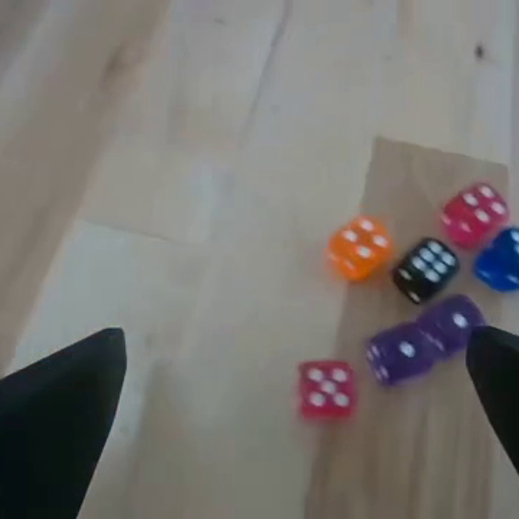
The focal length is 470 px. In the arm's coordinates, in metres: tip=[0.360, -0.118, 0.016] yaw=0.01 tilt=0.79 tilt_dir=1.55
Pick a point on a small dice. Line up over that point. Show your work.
Small dice: at (428, 320)
Spot straight below the gripper: (295, 365)
Offset right in the image ~ 0.035 m
Offset up in the image ~ 0.010 m
Image right, in the arm's axes = (cos(yaw), sin(yaw)) = (cos(0.01), sin(0.01)) = (1.000, 0.010)
Image up, in the arm's axes = (-sin(yaw), cos(yaw)) = (-0.010, 1.000)
Move = offset right * image right + offset up * image up = 0.035 * (1.000, 0.010) + 0.010 * (-0.010, 1.000) = (0.035, 0.010) m
Target = tip + move = (0.360, -0.118) + (0.035, 0.010) = (0.395, -0.108) m
Length of the move = sqrt(0.035**2 + 0.010**2) = 0.036 m
Already lined up (within 0.02 m)? 0.036 >= 0.02, so no
